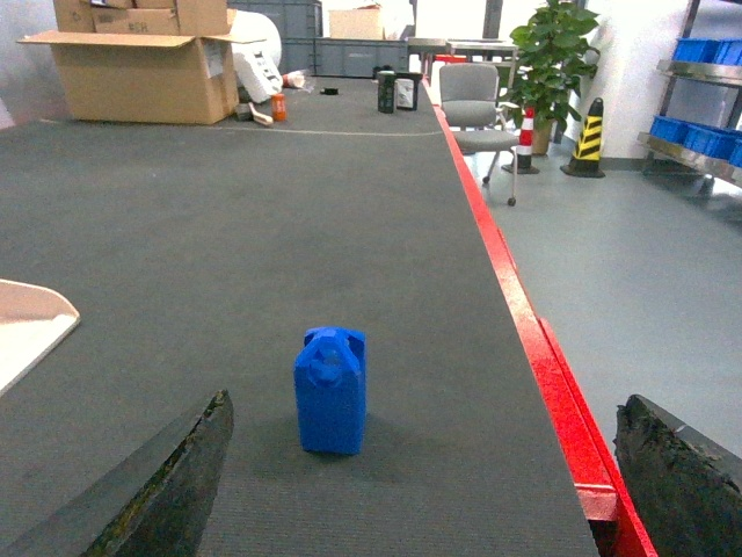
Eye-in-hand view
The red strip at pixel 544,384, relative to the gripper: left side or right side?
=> Right!
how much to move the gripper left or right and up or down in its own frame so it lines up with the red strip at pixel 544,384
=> Right by 140 millimetres, down by 227 millimetres
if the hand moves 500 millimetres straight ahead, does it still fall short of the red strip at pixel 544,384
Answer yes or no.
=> no
